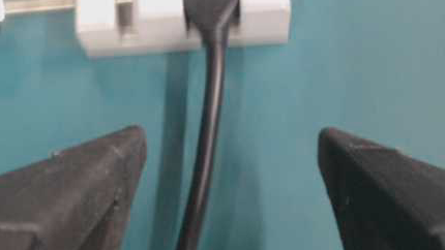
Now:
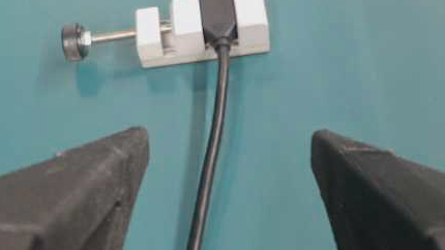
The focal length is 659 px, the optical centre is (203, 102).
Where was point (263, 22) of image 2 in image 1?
[282, 2]
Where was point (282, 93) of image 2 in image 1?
[300, 112]
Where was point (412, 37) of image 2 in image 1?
out of view
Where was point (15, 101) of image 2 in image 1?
out of view
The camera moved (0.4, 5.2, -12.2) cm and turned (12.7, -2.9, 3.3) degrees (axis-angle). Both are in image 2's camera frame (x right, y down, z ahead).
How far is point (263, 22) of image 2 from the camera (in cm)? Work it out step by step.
Same point in image 1: (282, 2)
Lens distortion: small
With the camera's turn undone = (282, 2) rotated by (-12.7, 2.9, -3.3) degrees = (314, 143)
Shift in y = 143 - 22 = 121 px
Pixels from centre = 143 - 102 = 41 px
Depth = (focal length × move down - pixels from centre × move ahead) / shift = (659 × 5.2 - 41 × (-12.2)) / 121 = (3426.8 - (-500.2)) / 121 = 3927 / 121 = 32.5 cm
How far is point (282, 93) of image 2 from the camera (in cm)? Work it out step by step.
Same point in image 1: (300, 112)
Lens distortion: small
With the camera's turn undone = (300, 112) rotated by (-12.7, 2.9, -3.3) degrees = (342, 255)
Shift in y = 255 - 93 = 162 px
Pixels from centre = 255 - 102 = 153 px
Depth = (focal length × move down - pixels from centre × move ahead) / shift = (659 × 5.2 - 153 × (-12.2)) / 162 = (3426.8 - (-1866.6)) / 162 = 5293.4 / 162 = 32.7 cm
